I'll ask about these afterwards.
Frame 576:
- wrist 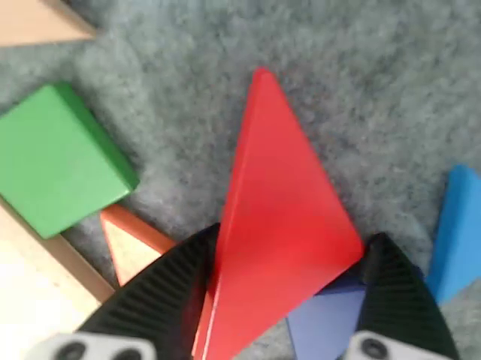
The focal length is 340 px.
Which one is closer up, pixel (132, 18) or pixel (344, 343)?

pixel (132, 18)

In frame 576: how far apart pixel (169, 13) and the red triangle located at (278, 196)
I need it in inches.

2.2

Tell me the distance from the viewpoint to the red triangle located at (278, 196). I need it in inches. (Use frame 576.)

3.8

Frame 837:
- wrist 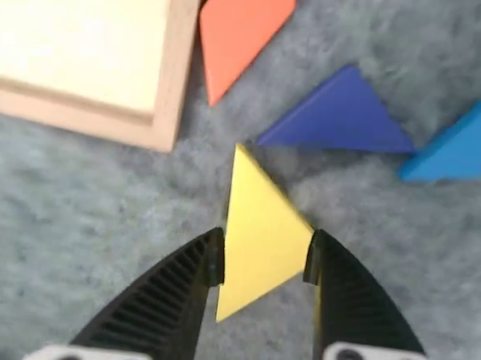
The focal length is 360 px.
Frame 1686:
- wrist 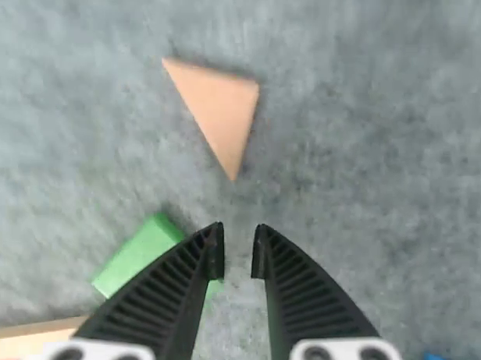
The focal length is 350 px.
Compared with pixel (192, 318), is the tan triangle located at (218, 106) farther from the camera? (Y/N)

Y

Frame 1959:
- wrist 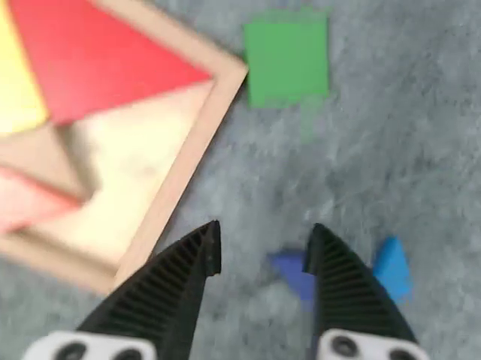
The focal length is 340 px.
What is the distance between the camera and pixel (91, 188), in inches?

6.2

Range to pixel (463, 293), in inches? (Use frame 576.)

4.6

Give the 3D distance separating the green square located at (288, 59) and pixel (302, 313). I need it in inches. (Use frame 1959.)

5.4

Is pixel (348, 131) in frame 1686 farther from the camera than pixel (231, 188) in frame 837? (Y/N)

N

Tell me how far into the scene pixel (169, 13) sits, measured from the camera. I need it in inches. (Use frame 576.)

3.2

